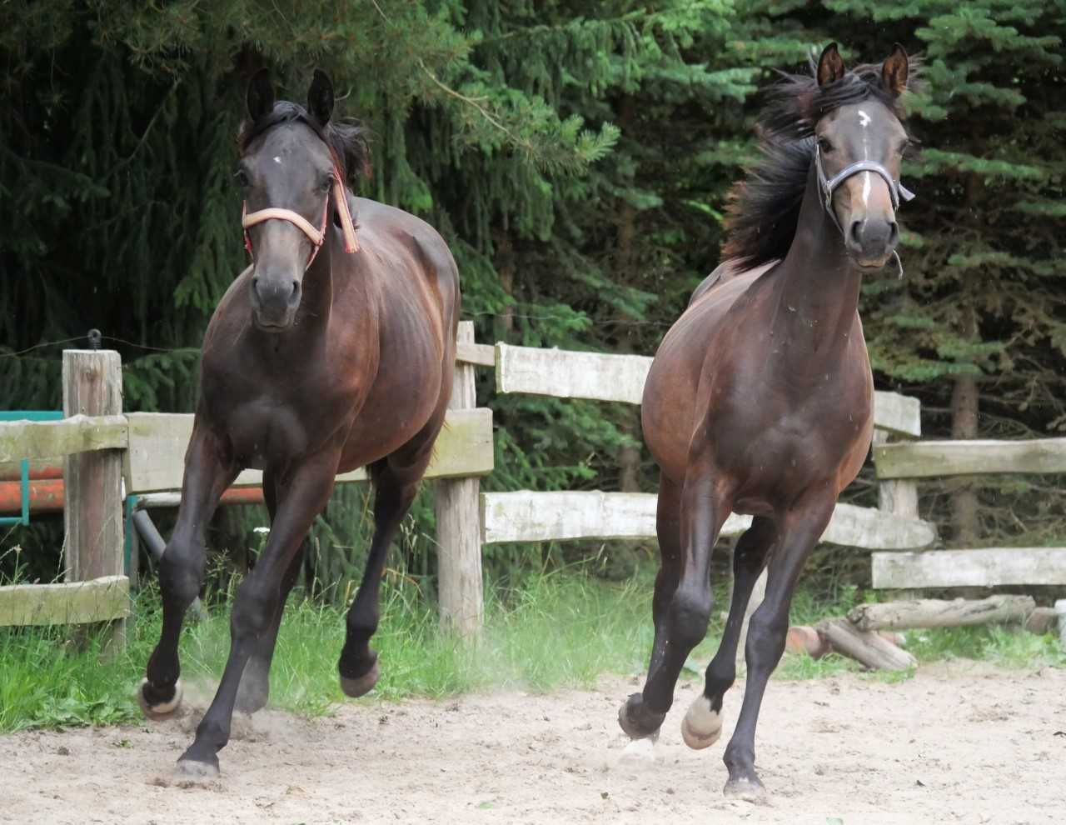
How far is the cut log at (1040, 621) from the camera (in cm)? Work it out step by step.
Edge pixels: (1022, 623), (1057, 623)
Physical span ≈ 22.7 cm
Apparent span = 1057 - 1022 = 35 px
Focal length ≈ 2660 px
Distance from the camera = focal length × physical span / apparent span = 2660 × 22.7 / 35 = 1725.2 cm
